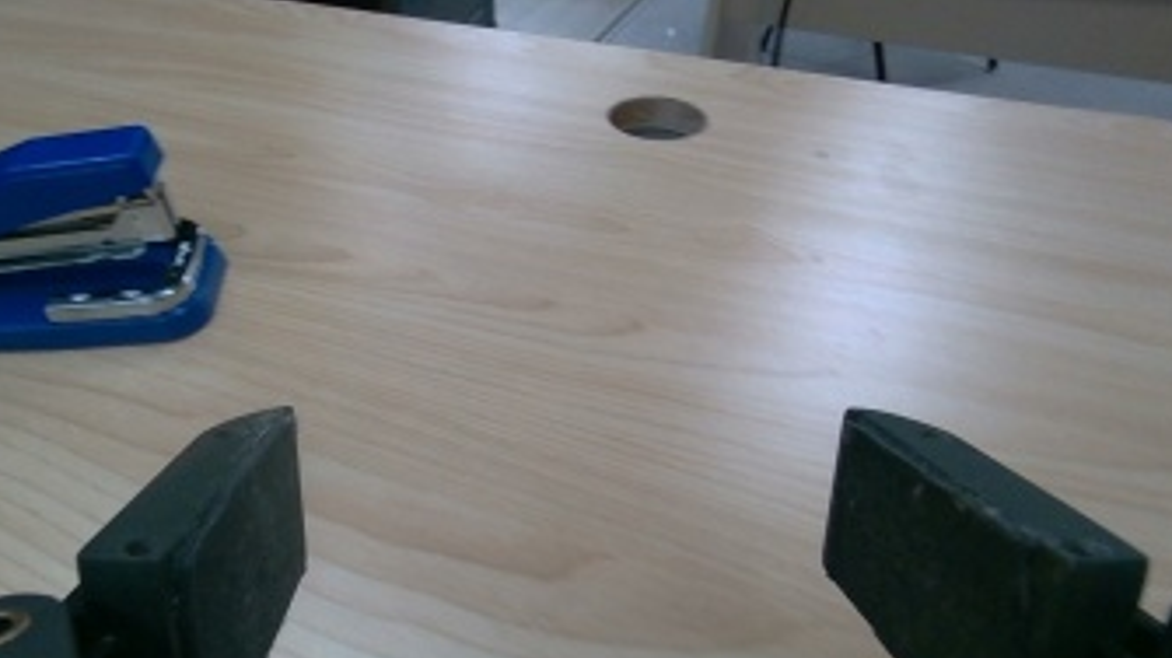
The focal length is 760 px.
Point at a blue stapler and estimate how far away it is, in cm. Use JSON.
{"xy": [36, 253], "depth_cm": 25.9}
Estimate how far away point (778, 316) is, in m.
0.270
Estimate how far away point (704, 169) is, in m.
0.343
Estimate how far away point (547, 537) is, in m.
0.207
